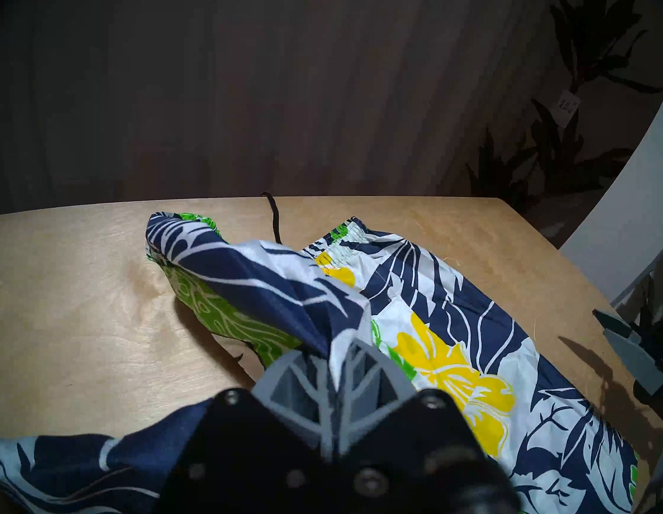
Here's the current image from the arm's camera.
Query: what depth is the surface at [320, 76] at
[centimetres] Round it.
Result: approximately 83 centimetres
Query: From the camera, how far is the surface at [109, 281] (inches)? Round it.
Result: approximately 10 inches
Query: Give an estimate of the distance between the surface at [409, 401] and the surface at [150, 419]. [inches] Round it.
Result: approximately 8 inches
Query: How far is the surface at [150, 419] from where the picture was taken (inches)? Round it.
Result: approximately 8 inches
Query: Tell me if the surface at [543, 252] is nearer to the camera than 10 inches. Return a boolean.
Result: false
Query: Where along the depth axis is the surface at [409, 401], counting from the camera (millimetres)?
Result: approximately 75 millimetres
